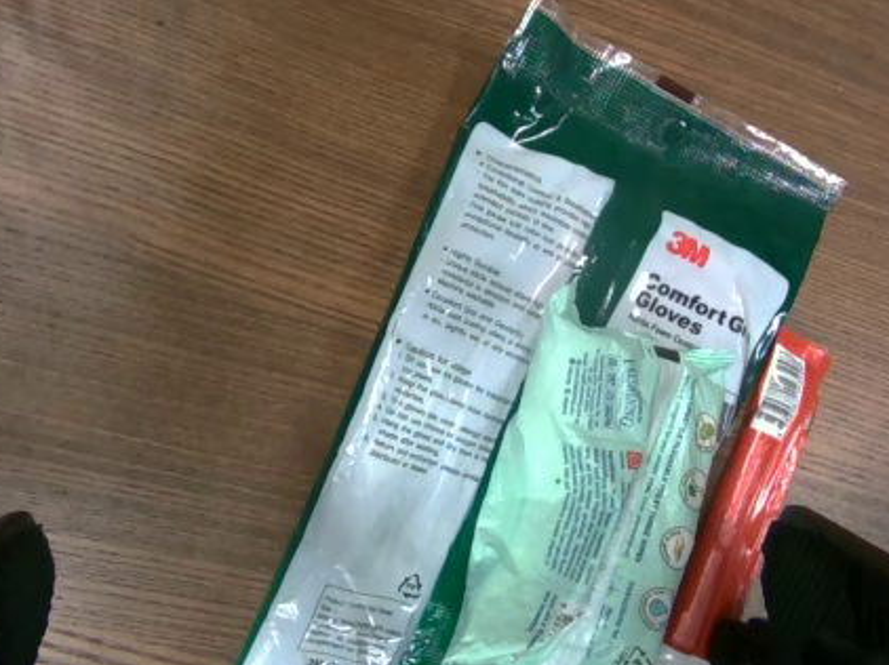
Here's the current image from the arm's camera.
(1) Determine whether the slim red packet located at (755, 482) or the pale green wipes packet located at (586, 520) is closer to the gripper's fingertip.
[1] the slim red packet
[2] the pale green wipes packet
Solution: [2]
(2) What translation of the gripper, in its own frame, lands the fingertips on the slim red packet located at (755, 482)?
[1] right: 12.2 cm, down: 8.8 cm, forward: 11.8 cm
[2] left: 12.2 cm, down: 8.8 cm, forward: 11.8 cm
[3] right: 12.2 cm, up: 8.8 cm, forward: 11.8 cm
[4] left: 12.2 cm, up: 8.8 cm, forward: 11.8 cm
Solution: [1]
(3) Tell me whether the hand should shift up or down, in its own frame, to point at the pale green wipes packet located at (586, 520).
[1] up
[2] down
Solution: [2]
